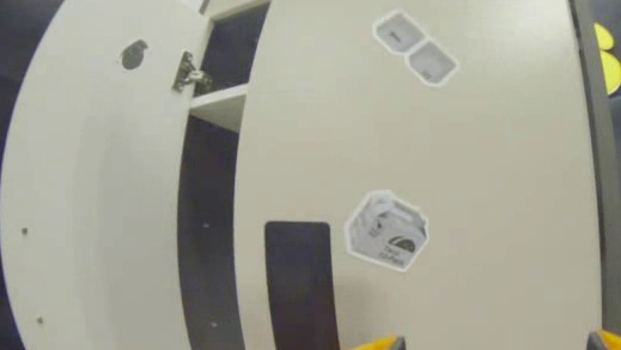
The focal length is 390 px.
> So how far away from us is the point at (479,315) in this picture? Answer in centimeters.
23.8
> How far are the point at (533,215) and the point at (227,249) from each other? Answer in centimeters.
47.1
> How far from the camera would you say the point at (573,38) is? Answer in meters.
0.256
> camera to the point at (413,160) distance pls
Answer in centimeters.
27.1
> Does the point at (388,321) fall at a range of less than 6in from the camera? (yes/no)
no
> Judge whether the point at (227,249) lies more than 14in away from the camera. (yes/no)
yes
